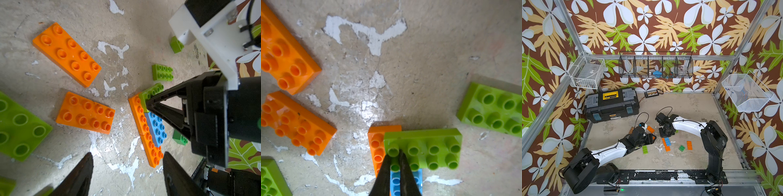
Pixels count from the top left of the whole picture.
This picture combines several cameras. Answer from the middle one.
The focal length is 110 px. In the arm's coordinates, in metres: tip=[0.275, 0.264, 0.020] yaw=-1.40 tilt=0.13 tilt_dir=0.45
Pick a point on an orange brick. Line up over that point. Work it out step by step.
Orange brick: pixel (376, 146)
Going straight down, the gripper lands at: (394, 160)
Error right in the image ≈ -0.017 m
Error up in the image ≈ 0.007 m
Image right, in the arm's axes = (cos(yaw), sin(yaw)) = (cos(-1.40), sin(-1.40)) = (0.170, -0.985)
Image up, in the arm's axes = (-sin(yaw), cos(yaw)) = (0.985, 0.170)
Move = error right * image right + error up * image up = -0.017 * (0.170, -0.985) + 0.007 * (0.985, 0.170) = (0.004, 0.018) m
Goal = tip + move = (0.275, 0.264) + (0.004, 0.018) = (0.279, 0.282) m
Length of the move = sqrt(0.004^2 + 0.018^2) = 0.018 m
Lined up before moving (within 0.02 m)? 0.018 < 0.02, so yes
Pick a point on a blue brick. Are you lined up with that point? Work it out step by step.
Blue brick: pixel (395, 181)
Going straight down, the gripper lands at: (394, 160)
Error right in the image ≈ 0.001 m
Error up in the image ≈ -0.024 m
Image right, in the arm's axes = (cos(yaw), sin(yaw)) = (cos(-1.40), sin(-1.40)) = (0.170, -0.985)
Image up, in the arm's axes = (-sin(yaw), cos(yaw)) = (0.985, 0.170)
Move = error right * image right + error up * image up = 0.001 * (0.170, -0.985) + (-0.024) * (0.985, 0.170) = (-0.023, -0.005) m
Goal = tip + move = (0.275, 0.264) + (-0.023, -0.005) = (0.252, 0.259) m
Length of the move = sqrt((-0.023)^2 + (-0.005)^2) = 0.024 m
Lined up (within 0.02 m)? 0.024 >= 0.02, so no
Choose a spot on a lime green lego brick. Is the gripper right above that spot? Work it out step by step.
Lime green lego brick: pixel (424, 149)
Going straight down, the gripper lands at: (394, 160)
Error right in the image ≈ 0.024 m
Error up in the image ≈ 0.011 m
Image right, in the arm's axes = (cos(yaw), sin(yaw)) = (cos(-1.40), sin(-1.40)) = (0.170, -0.985)
Image up, in the arm's axes = (-sin(yaw), cos(yaw)) = (0.985, 0.170)
Move = error right * image right + error up * image up = 0.024 * (0.170, -0.985) + 0.011 * (0.985, 0.170) = (0.015, -0.022) m
Goal = tip + move = (0.275, 0.264) + (0.015, -0.022) = (0.290, 0.242) m
Length of the move = sqrt(0.015^2 + (-0.022)^2) = 0.027 m
Lined up (within 0.02 m)? 0.027 >= 0.02, so no
